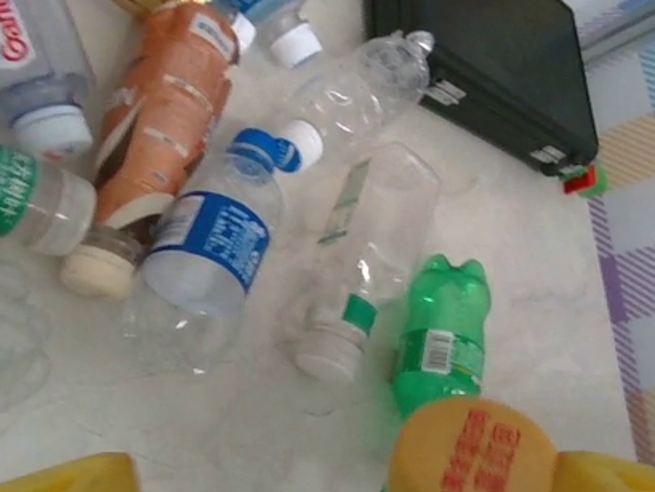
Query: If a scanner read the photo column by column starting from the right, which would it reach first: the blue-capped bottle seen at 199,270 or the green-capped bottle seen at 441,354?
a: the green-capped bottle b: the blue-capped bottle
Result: a
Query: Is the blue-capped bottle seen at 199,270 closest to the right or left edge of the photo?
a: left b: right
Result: a
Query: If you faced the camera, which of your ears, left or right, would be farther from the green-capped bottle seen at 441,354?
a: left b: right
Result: b
